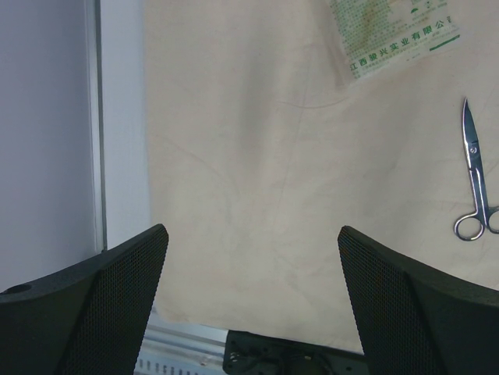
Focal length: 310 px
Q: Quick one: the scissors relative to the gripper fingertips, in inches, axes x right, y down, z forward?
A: [8.4, 0.1, 5.1]
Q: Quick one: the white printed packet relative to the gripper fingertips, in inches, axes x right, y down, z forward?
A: [3.8, -5.3, 2.8]
